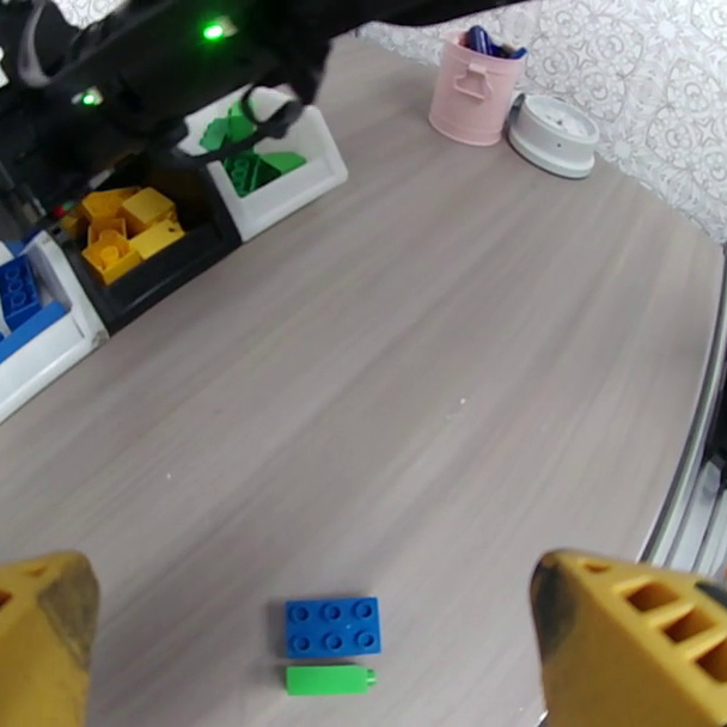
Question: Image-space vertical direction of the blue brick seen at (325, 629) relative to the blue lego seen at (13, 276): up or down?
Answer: Down.

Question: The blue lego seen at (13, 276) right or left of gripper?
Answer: Left.

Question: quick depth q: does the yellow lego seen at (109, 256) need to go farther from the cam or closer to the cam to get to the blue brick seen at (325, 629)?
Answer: Closer.

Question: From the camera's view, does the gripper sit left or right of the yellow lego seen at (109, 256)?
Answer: Right.

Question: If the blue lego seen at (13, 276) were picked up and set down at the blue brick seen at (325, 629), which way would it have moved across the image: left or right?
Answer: Right.

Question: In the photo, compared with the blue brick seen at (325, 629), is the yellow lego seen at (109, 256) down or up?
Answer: Up.

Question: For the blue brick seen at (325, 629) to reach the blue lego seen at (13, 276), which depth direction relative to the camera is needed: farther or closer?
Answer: Farther.

